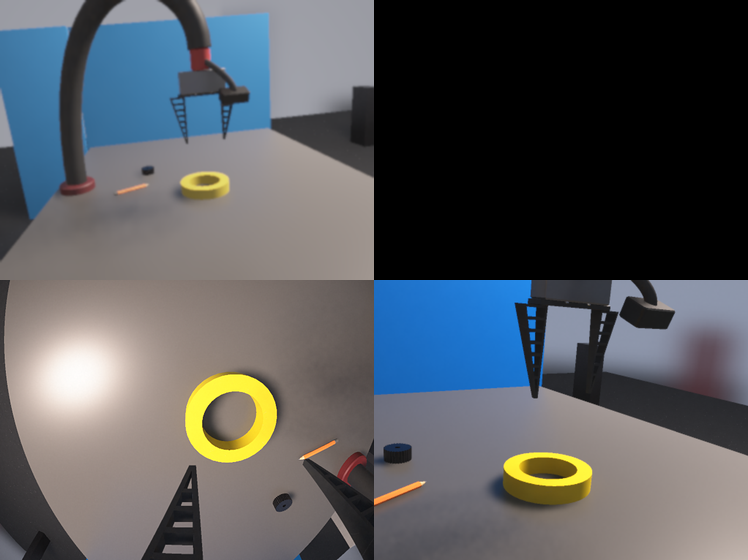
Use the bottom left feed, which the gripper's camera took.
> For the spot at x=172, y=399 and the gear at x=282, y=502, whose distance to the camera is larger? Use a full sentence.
Out of the spot at x=172, y=399 and the gear at x=282, y=502, the one further from the camera is the gear at x=282, y=502.
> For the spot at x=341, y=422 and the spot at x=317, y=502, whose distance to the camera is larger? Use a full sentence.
Out of the spot at x=341, y=422 and the spot at x=317, y=502, the one further from the camera is the spot at x=317, y=502.
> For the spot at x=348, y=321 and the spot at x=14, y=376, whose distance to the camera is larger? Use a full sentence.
Out of the spot at x=348, y=321 and the spot at x=14, y=376, the one further from the camera is the spot at x=14, y=376.
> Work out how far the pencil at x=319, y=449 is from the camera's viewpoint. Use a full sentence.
Measured from the camera, the pencil at x=319, y=449 is 24.3 cm away.
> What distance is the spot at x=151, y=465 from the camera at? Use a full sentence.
From the lens, the spot at x=151, y=465 is about 25.6 cm away.
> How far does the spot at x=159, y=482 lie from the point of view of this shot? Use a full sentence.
The spot at x=159, y=482 has a depth from the camera of 26.9 cm.
